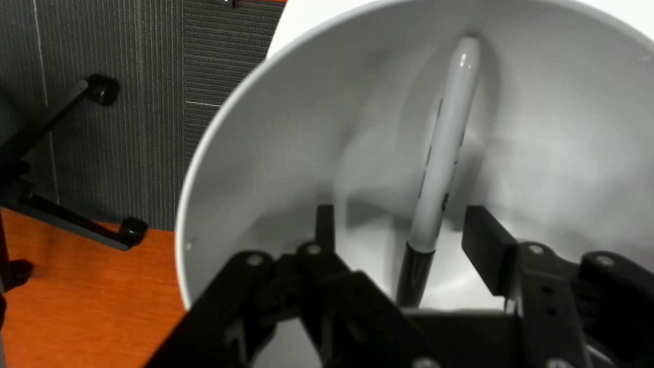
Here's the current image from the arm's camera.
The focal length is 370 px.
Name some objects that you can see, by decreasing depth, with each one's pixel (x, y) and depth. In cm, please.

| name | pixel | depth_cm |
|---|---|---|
| black office chair | [17, 194] | 82.0 |
| white bowl | [558, 145] | 15.6 |
| white marker | [461, 78] | 13.1 |

